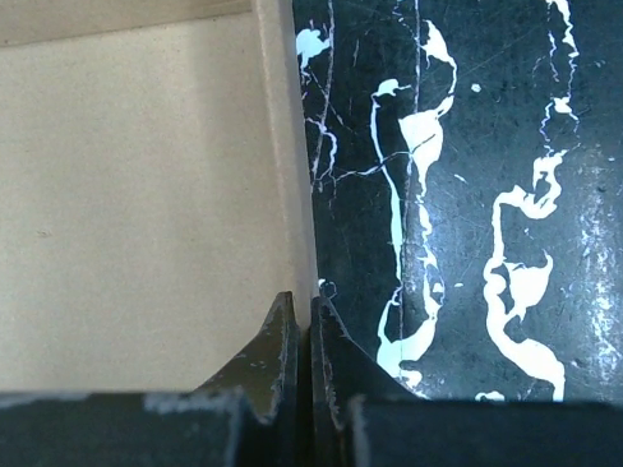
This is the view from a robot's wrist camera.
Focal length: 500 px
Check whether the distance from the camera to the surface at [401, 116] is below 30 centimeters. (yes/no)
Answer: yes
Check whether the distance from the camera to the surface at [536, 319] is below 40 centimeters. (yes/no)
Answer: yes
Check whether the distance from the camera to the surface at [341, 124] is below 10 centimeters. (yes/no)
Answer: no
